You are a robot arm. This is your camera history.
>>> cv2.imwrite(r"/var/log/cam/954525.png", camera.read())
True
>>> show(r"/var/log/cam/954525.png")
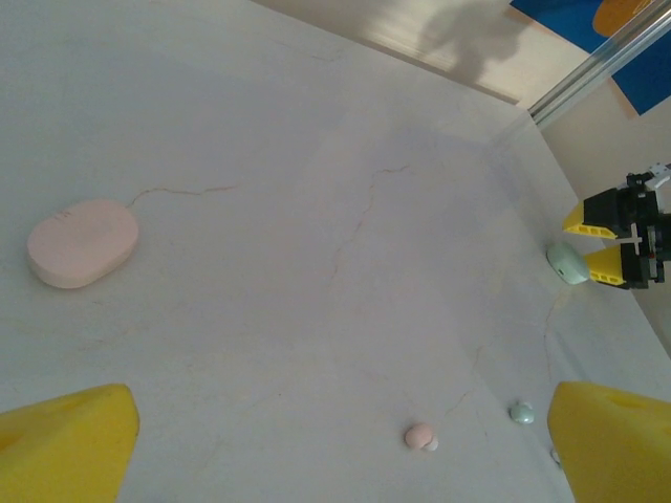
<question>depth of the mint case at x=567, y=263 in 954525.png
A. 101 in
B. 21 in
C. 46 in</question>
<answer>B</answer>
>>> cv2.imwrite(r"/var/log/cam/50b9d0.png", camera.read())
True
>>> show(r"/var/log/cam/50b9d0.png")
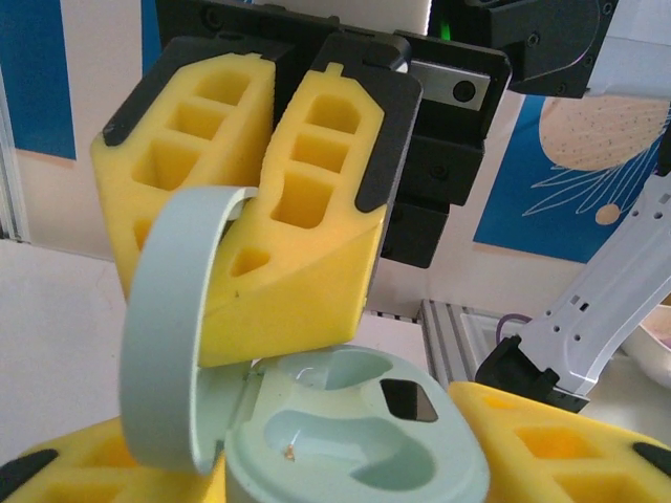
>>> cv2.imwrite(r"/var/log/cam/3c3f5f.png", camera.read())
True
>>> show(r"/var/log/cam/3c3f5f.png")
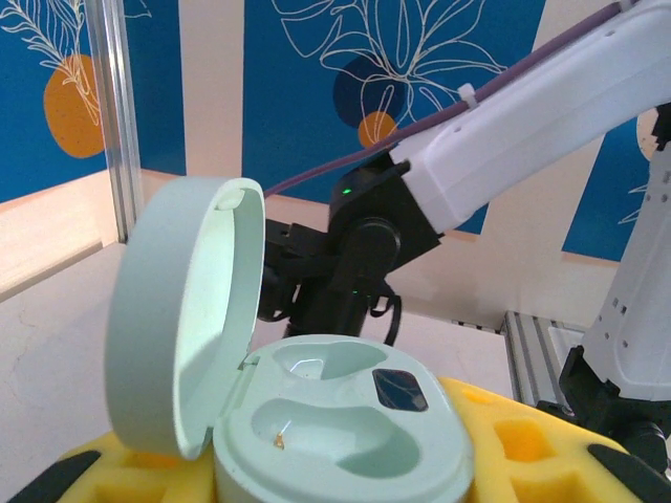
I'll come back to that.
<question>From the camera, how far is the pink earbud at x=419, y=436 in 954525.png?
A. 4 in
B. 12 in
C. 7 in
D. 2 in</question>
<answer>B</answer>
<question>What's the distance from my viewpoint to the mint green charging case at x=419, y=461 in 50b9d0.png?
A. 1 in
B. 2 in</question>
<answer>B</answer>
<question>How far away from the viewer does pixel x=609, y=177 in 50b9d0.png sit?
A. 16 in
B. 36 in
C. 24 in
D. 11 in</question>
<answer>C</answer>
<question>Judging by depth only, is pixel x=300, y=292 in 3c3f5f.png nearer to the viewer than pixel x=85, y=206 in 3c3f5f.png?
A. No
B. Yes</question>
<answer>B</answer>
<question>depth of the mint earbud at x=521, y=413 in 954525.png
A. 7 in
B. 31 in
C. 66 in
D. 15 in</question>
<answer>D</answer>
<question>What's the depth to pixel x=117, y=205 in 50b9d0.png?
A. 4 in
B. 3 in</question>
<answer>B</answer>
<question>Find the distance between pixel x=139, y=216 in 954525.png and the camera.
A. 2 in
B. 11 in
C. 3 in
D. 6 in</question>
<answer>B</answer>
